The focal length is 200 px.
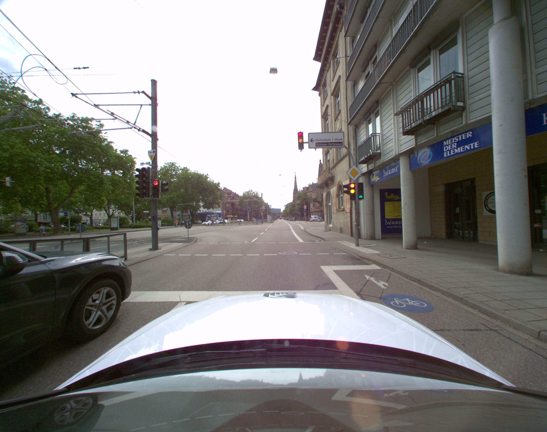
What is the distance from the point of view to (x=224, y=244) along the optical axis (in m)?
11.4

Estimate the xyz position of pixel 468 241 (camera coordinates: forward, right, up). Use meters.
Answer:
(9.56, 8.92, -1.24)

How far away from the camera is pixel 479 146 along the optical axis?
5.72m

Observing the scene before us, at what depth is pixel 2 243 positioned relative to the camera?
6.13 ft

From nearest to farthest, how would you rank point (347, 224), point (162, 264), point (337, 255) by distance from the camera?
point (162, 264)
point (337, 255)
point (347, 224)

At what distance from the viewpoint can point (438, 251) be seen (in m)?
7.43

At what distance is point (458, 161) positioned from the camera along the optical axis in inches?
399

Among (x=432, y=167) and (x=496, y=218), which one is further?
(x=432, y=167)

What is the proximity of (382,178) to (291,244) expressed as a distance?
578 centimetres

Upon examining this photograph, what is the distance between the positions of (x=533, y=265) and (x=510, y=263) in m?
1.24

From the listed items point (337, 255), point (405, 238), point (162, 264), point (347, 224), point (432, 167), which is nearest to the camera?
point (162, 264)

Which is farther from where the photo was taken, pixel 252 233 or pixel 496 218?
pixel 252 233

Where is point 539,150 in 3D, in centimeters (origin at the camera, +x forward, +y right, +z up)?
(696, 892, 215)

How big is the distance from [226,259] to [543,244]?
1124 cm

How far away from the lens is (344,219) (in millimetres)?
15232

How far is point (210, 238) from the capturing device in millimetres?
15636

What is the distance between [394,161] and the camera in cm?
1007

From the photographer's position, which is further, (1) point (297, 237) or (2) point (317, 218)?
(2) point (317, 218)

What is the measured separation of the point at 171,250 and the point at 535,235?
47.5 ft

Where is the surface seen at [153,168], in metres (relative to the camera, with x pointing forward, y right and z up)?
(9.50, -5.76, 2.13)

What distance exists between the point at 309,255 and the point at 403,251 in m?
3.53

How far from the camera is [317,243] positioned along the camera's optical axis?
11473 mm

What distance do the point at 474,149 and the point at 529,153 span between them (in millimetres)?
3593
